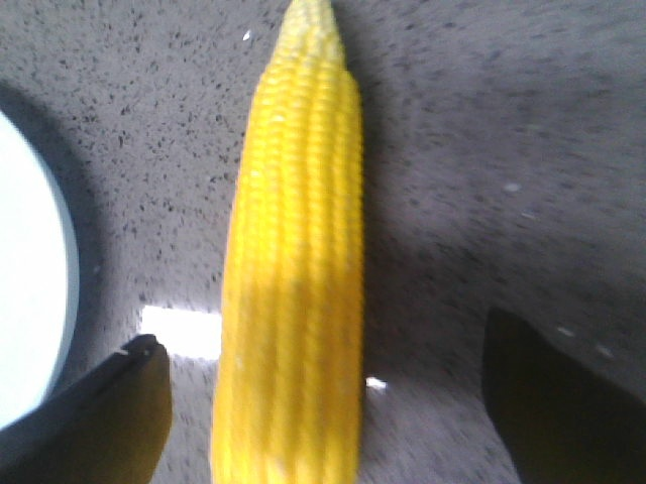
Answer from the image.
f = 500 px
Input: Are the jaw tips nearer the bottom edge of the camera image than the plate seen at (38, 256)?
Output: Yes.
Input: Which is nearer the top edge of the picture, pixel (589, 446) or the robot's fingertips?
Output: The robot's fingertips are closer to the top edge than pixel (589, 446).
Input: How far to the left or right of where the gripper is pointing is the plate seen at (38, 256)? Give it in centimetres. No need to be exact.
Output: Looks like 12 centimetres left.
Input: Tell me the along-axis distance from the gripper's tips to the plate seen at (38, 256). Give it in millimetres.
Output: That'd be 95 millimetres.
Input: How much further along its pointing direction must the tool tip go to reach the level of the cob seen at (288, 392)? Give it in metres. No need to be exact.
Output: It's 0.03 metres.
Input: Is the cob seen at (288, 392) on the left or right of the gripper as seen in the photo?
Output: Hmm, left.
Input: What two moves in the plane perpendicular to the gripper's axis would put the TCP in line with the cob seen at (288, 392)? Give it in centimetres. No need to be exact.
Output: You'd move 1 centimetre left and 3 centimetres down.
